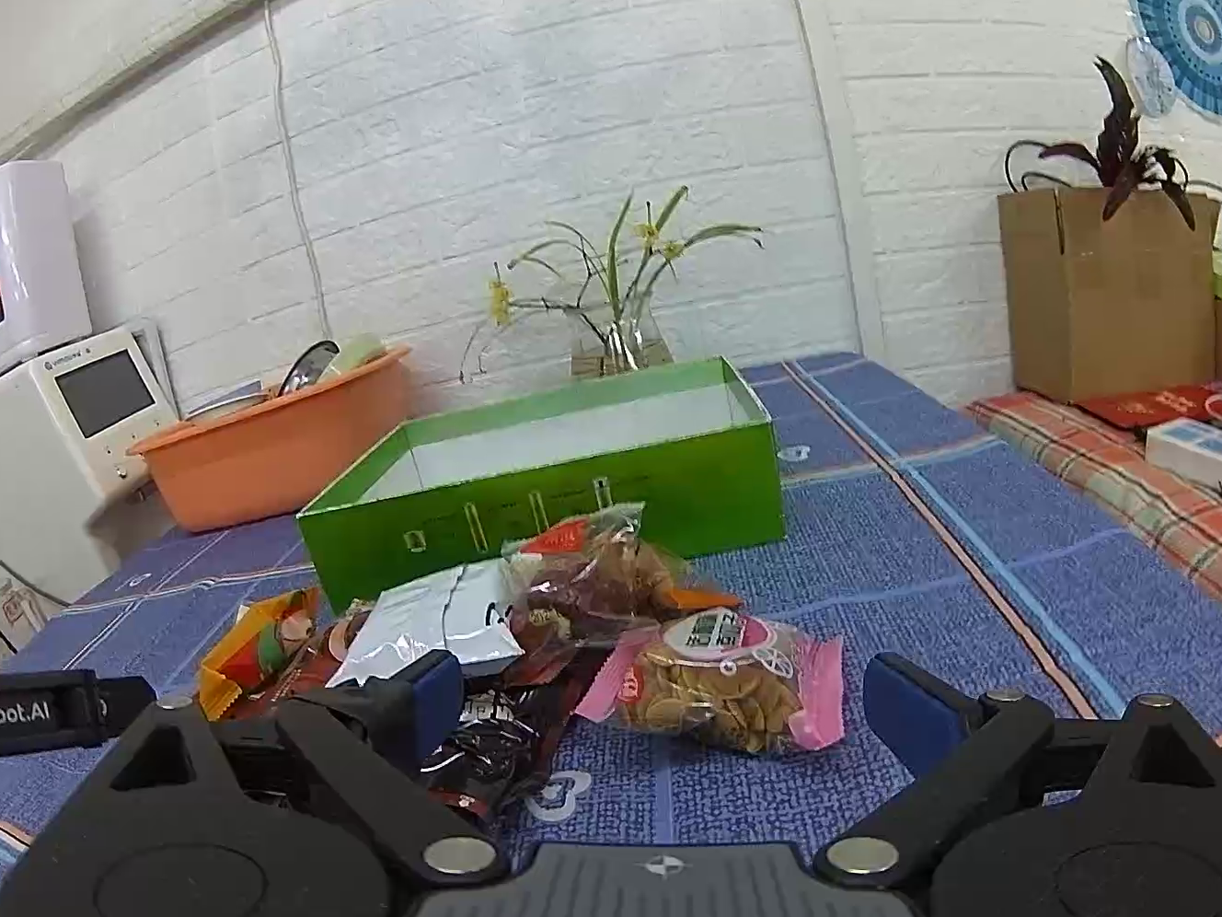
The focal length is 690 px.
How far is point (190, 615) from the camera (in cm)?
42.9
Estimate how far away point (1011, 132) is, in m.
0.723
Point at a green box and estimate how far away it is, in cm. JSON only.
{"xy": [681, 440], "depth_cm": 35.3}
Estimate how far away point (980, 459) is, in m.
0.425
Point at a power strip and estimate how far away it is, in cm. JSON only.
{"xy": [1187, 448], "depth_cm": 48.1}
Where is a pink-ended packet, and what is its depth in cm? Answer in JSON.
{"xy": [721, 677], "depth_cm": 22.1}
